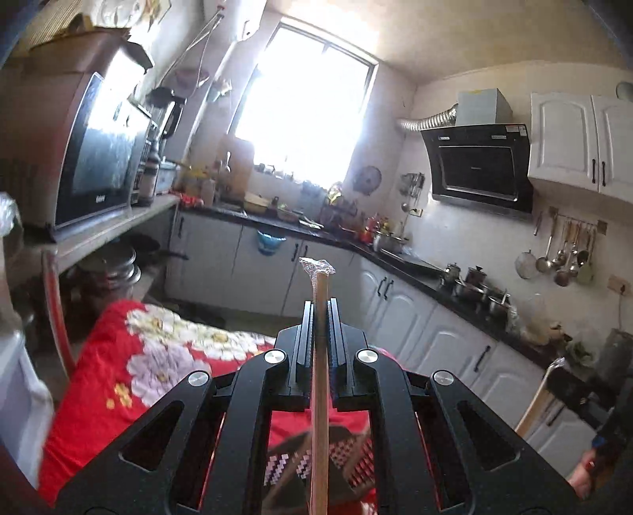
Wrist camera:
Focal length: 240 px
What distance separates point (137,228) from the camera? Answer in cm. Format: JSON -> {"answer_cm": 117}
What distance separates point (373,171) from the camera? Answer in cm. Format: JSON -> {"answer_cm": 220}
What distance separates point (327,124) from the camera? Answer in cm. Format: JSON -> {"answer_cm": 205}
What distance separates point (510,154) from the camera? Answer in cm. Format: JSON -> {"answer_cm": 98}
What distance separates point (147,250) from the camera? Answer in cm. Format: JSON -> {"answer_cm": 100}
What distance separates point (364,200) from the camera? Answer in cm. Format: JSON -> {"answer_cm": 227}
